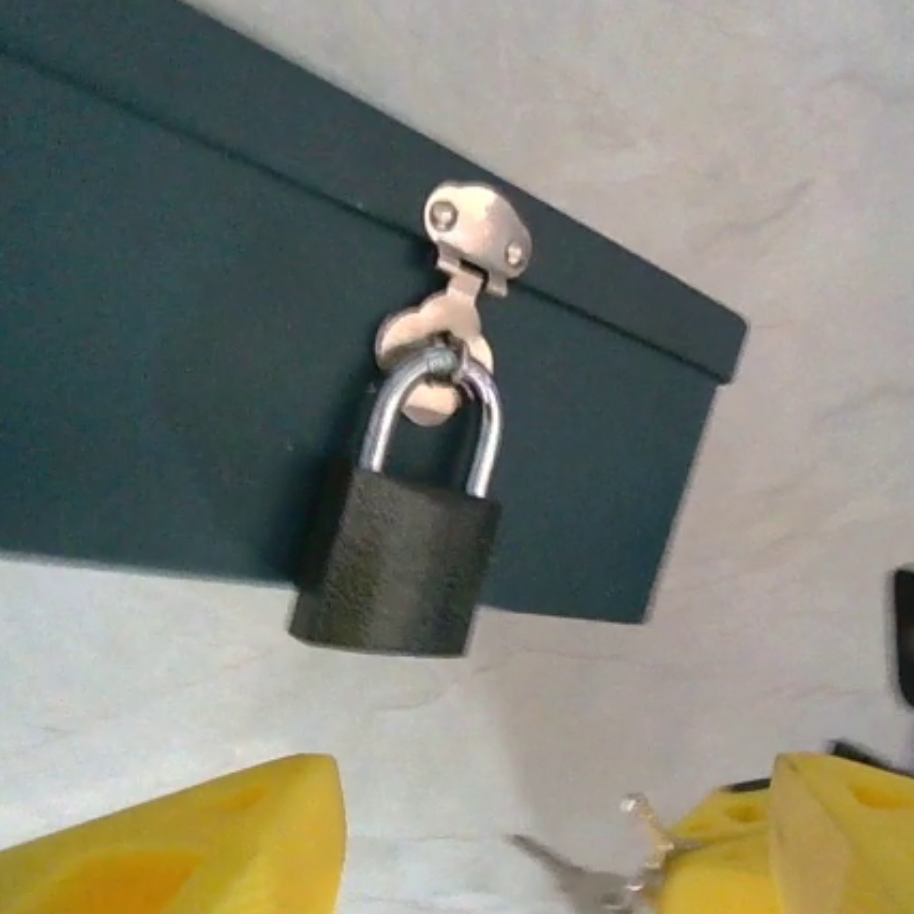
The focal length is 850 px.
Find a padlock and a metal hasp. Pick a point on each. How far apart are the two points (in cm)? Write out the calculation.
Padlock: at (397, 561), depth: about 13.4 cm
Metal hasp: at (483, 241), depth: about 14.1 cm
Gap across the image: about 5.4 cm
Depth gap = 14.1 - 13.4 = 0.7 cm
Distance = sqrt(gap across the image^2 + depth gap^2) = sqrt(5.4^2 + 0.7^2) = 5.4 cm
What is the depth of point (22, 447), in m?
0.105
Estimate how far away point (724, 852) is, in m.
0.184
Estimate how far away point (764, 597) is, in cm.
46.1
